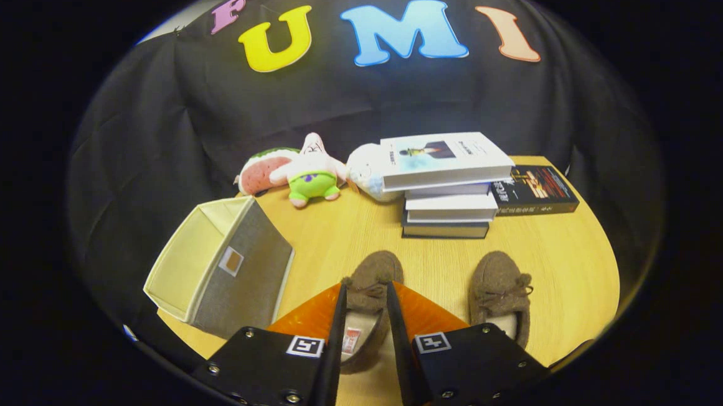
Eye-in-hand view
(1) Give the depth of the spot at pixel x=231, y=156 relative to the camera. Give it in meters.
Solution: approximately 0.822 m
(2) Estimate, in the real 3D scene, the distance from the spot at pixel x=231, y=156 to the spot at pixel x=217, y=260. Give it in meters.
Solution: approximately 0.824 m
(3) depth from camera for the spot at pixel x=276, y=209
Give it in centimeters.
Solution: approximately 58.6 cm
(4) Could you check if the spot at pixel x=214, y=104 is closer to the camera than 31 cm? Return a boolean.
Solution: false
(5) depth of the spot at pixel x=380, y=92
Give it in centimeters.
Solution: approximately 55.1 cm
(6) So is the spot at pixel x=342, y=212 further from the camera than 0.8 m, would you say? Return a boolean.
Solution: false
